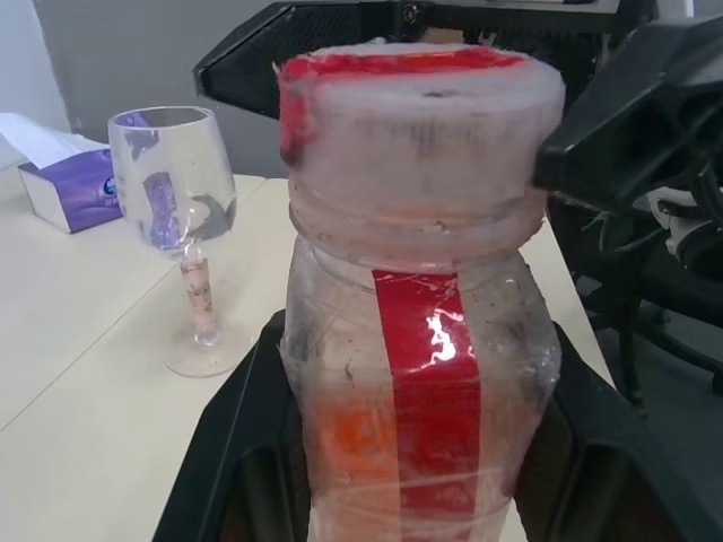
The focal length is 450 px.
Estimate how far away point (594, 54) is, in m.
0.10
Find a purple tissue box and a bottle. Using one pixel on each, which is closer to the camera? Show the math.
Purple tissue box: pixel (71, 192), depth ≈ 47.2 cm
Bottle: pixel (420, 350), depth ≈ 5.8 cm
Depths: 5.8 < 47.2
Closer to the camera: bottle
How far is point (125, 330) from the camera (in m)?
0.35
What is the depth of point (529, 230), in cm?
6.2
